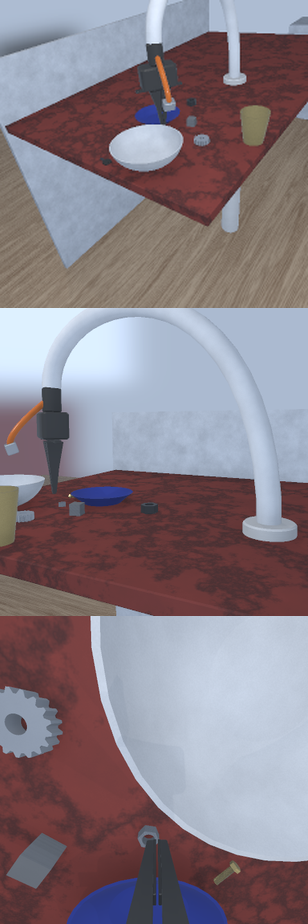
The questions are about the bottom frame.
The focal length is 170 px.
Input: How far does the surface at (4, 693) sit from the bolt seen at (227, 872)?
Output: 8.6 in.
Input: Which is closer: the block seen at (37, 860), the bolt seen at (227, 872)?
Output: The block.
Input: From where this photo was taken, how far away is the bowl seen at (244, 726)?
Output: 4.5 in.
